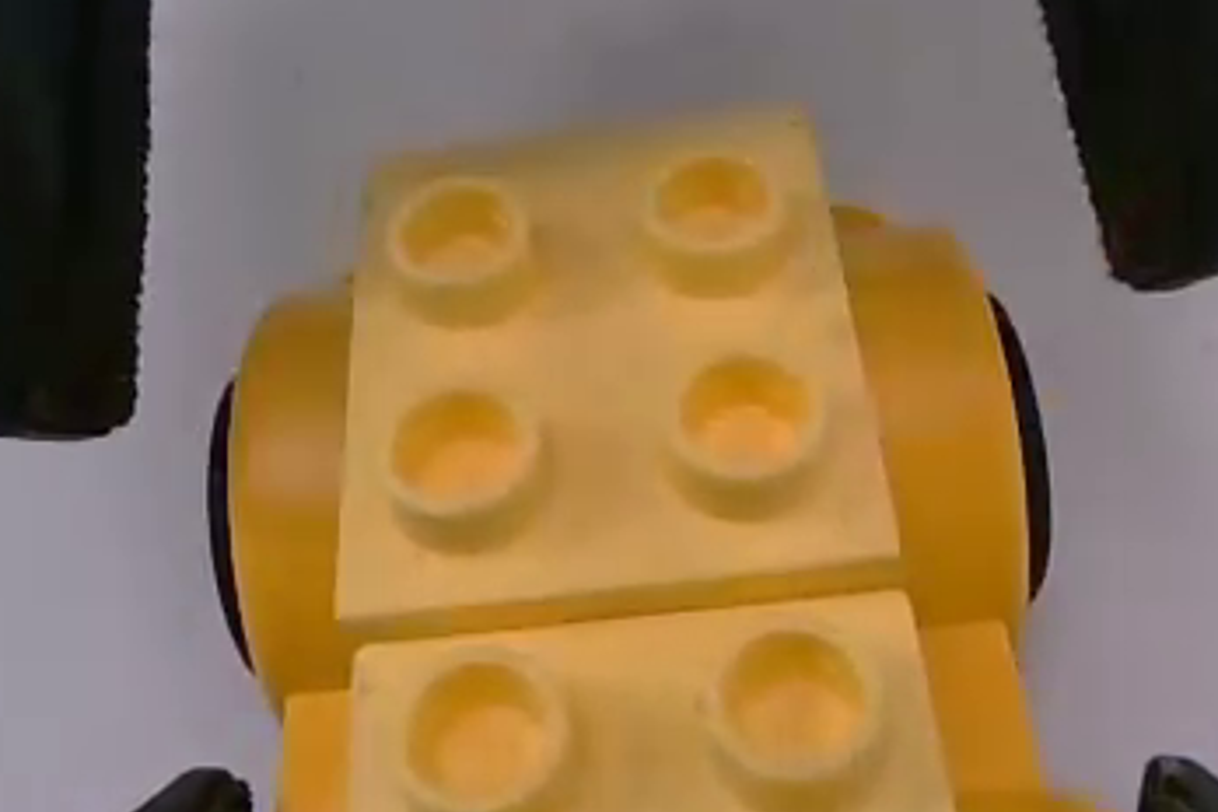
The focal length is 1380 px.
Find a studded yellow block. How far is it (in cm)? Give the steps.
Position in the image: (610, 397)
Opposite edges: (349, 401), (857, 345)
Size in the image = √((857 − 349)² + (401 − 345)²) = 511 px
Actual size ≈ 3.2 cm
Depth = focal length × actual size / size in the image = 1380 × 3.2 / 511 = 8.6 cm
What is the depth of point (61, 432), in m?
0.087
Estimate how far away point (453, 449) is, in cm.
8.6
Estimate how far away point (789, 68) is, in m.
0.164
